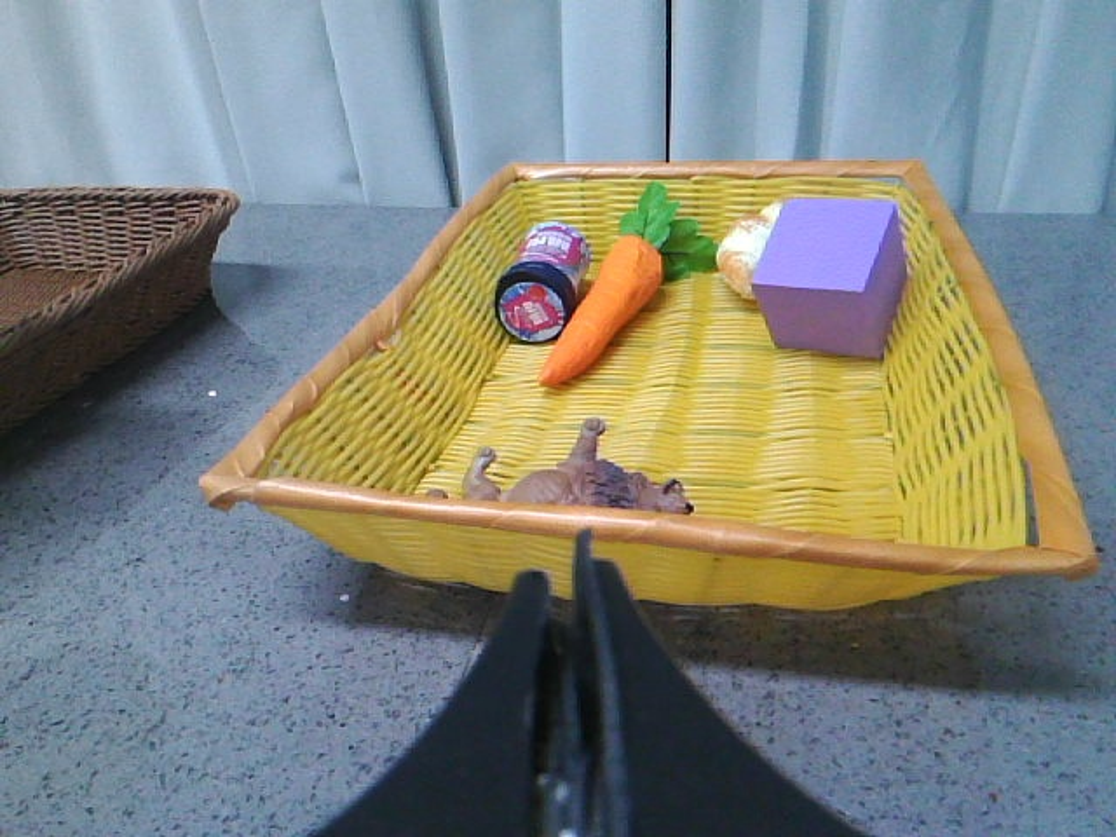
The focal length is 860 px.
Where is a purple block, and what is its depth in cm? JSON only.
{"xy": [830, 271], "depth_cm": 44.0}
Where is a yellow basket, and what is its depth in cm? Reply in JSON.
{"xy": [850, 480], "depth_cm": 38.9}
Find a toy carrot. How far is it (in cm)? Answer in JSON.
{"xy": [660, 244], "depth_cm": 54.9}
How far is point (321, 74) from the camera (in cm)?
74.3
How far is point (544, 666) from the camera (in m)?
0.088
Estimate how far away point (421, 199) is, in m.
0.784
